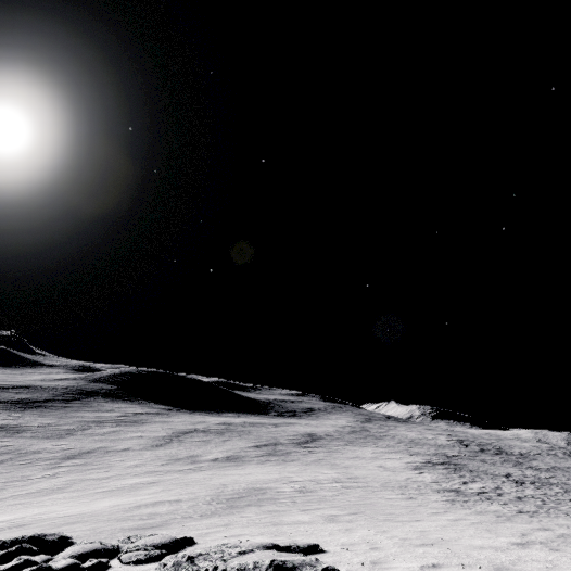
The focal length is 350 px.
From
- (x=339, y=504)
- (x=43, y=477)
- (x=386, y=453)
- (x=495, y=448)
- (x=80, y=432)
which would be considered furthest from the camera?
(x=495, y=448)

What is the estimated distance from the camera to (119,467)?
3166 cm

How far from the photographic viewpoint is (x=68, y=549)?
8.41m

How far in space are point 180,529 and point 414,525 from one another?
24.8 feet

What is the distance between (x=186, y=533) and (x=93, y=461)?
29712 millimetres

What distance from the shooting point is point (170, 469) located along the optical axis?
3017cm

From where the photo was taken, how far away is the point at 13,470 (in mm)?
31977

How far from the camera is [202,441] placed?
151ft

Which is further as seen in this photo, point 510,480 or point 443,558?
point 510,480

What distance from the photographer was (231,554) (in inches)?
231

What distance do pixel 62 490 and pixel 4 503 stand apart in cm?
335

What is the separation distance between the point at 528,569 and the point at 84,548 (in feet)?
30.3

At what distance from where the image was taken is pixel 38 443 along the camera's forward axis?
43.5 meters

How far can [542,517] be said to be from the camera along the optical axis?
1334cm

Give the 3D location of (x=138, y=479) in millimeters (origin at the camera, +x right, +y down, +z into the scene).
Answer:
(-10816, 14560, 26559)

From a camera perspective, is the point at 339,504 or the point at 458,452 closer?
the point at 339,504

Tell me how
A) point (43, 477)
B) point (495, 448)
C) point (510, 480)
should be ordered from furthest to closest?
1. point (495, 448)
2. point (510, 480)
3. point (43, 477)

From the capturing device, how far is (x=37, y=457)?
36.9 meters

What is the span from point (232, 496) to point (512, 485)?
23.9 meters

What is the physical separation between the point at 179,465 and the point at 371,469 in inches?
690

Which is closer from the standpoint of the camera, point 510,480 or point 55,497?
point 55,497

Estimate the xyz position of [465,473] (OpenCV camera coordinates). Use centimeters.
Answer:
(1768, 1852, 3281)

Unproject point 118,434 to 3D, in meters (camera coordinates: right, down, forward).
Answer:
(-22.63, 20.73, 49.18)
